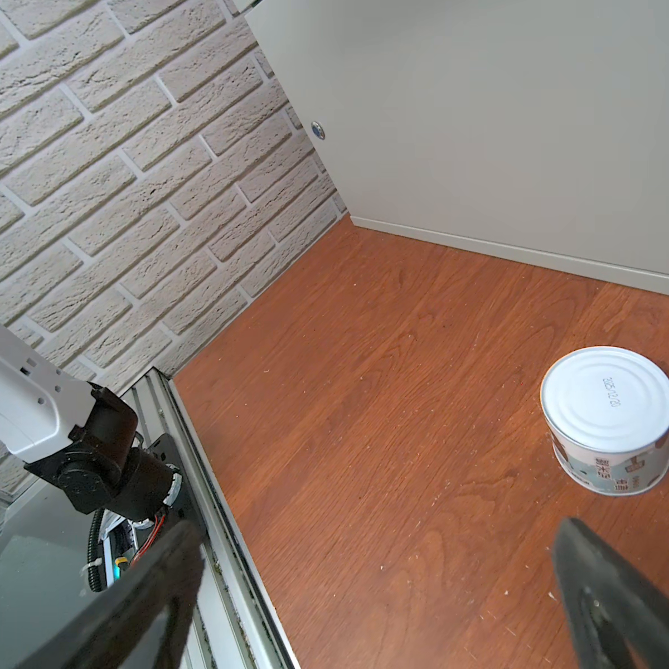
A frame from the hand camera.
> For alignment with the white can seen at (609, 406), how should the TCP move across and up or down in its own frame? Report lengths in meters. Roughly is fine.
0.15 m to the right, 0.06 m down.
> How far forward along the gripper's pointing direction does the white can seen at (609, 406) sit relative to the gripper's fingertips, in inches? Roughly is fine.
5 in.
